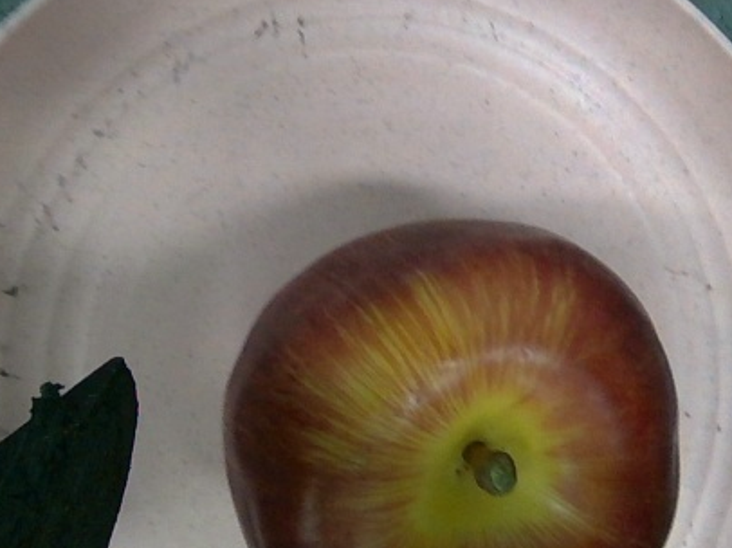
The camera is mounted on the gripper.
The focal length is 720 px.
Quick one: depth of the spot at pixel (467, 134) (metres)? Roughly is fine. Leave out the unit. 0.19
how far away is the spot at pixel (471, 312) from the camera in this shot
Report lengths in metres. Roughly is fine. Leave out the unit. 0.11
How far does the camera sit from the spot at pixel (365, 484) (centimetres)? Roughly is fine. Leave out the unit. 10
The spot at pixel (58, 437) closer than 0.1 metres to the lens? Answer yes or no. yes
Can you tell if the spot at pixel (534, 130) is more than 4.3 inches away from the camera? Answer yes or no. yes
